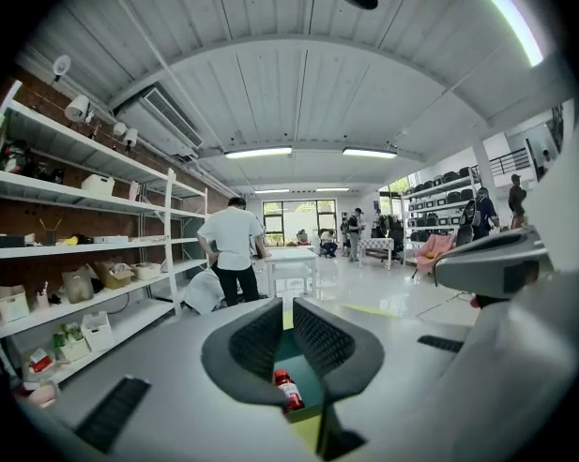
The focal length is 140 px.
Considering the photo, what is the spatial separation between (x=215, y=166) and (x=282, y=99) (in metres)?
2.366

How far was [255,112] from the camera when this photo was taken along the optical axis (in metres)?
1.673

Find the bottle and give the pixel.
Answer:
(290, 391)

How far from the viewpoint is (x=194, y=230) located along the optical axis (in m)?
2.373

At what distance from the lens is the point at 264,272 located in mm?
3452

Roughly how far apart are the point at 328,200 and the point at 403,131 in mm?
3447

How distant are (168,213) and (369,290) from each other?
3.167 m

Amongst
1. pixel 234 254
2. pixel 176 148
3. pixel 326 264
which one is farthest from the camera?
pixel 326 264

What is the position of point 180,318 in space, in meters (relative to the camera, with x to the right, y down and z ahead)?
(-1.326, 1.069, 1.327)

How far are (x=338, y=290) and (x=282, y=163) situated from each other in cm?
305.7

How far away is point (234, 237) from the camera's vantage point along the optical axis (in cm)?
121.9

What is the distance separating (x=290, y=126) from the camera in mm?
2044

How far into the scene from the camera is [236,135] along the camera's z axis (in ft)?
6.993

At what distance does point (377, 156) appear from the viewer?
2.856 meters

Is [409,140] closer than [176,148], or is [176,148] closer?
[176,148]

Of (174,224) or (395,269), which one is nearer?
(174,224)

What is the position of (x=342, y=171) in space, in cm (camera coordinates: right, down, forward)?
(152.9, -172.0, 375.7)

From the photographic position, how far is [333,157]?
3057mm

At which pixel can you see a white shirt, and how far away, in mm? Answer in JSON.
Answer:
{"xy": [232, 249], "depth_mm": 1205}
